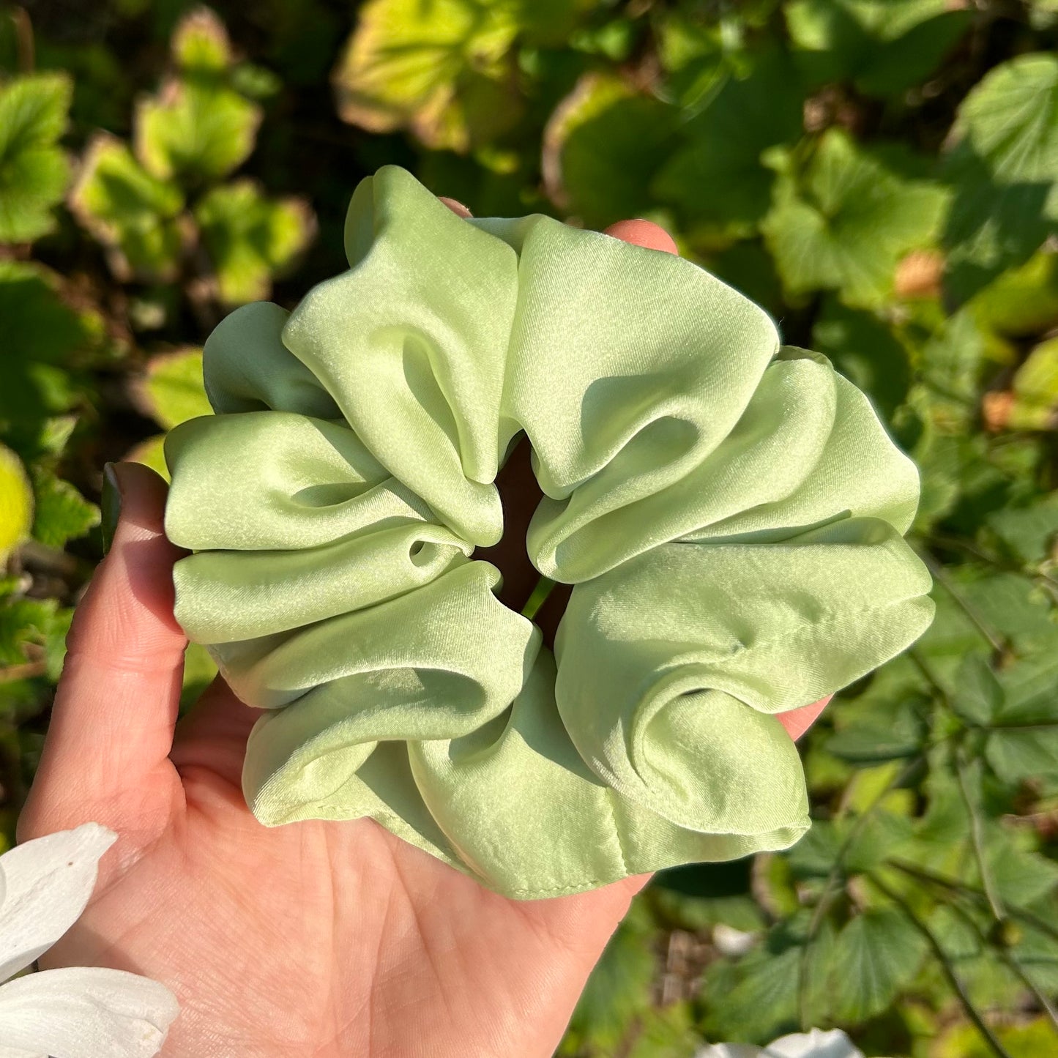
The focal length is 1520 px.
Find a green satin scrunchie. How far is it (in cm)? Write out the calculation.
Pixel: (627, 516)
Opposite edges: (192, 421), (875, 665)
Apparent size = √((875 - 192)² + (665 - 421)²) = 725 px
Real size ≈ 12.9 cm
Depth = focal length × real size / apparent size = 1520 × 12.9 / 725 = 27.0 cm
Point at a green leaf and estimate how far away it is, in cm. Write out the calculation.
Pixel: (848, 220)
Opposite edges: (766, 239), (946, 199)
Apparent size = √((946 - 766)² + (239 - 199)²) = 184 px
Real size ≈ 4.4 cm
Depth = focal length × real size / apparent size = 1520 × 4.4 / 184 = 36.3 cm
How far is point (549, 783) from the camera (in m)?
0.283
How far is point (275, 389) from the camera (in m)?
0.281
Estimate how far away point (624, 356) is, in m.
0.273
